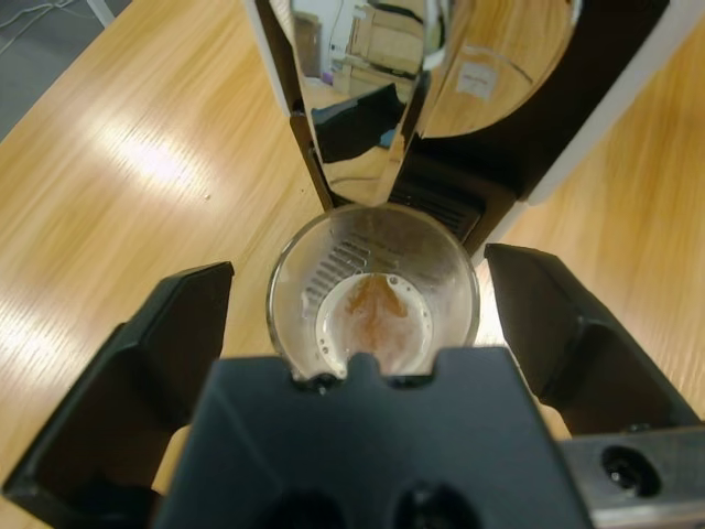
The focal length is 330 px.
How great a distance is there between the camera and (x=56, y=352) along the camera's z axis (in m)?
0.219

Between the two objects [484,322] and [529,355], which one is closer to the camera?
[529,355]

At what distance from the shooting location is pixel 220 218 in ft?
0.801

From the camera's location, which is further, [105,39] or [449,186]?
[105,39]

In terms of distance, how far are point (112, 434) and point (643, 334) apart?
0.882 feet

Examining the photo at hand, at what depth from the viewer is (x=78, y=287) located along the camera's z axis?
0.233 m

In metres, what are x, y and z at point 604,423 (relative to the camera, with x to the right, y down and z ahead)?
(0.054, 0.031, 0.072)

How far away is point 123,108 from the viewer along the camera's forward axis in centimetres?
28.0

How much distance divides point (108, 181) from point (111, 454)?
27.2 centimetres

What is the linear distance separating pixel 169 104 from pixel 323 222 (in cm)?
26.1

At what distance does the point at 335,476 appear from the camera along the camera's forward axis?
0.138 feet

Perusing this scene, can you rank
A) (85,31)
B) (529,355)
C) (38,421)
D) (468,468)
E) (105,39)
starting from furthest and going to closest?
(85,31)
(105,39)
(38,421)
(529,355)
(468,468)

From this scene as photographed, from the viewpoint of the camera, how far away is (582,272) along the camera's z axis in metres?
0.219

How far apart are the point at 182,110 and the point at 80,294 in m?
0.169

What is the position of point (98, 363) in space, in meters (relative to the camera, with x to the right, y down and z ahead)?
(-0.053, 0.016, 0.066)

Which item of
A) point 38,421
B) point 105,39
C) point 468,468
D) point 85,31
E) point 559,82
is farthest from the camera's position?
point 85,31

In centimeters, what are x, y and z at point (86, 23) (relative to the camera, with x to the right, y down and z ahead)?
(-126.6, -121.3, 144.0)

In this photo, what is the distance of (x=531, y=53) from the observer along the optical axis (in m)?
0.063

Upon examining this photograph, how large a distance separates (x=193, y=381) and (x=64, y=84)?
14.72 inches

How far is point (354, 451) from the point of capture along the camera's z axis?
4.4 centimetres

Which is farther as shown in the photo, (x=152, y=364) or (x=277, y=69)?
(x=277, y=69)

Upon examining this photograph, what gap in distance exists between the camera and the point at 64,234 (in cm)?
24.6
